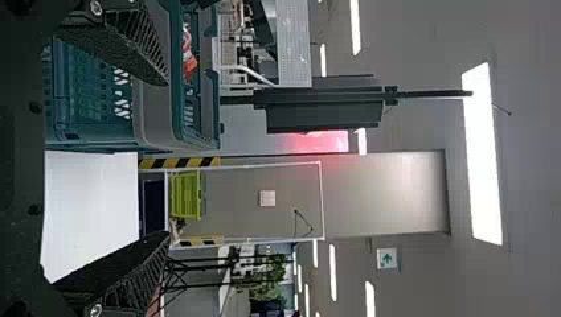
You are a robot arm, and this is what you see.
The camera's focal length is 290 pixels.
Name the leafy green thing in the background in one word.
Plant

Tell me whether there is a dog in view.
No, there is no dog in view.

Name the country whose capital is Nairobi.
Kenya

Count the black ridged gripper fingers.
There are two black ridged gripper fingers.

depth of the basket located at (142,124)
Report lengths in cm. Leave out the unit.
34

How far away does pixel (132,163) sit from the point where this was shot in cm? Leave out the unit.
76

